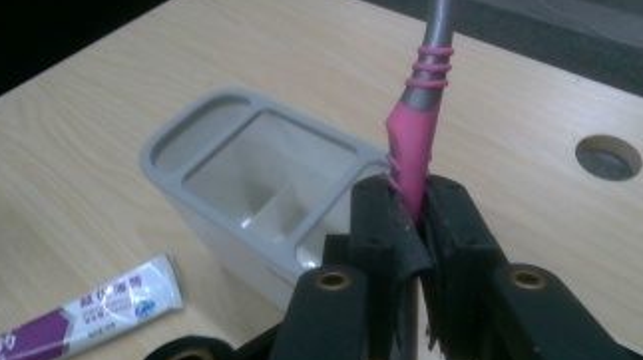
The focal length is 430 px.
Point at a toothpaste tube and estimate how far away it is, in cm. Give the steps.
Location: (140, 295)
Edges: (45, 315), (64, 356)
Size in the image = sqrt((64 - 45)^2 + (356 - 315)^2) = 45 px
Real size ≈ 2.9 cm
Distance from the camera = focal length * real size / size in the image = 430 * 2.9 / 45 = 27.7 cm
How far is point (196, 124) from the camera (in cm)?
25.7
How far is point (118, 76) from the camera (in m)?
0.467
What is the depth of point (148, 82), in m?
0.457
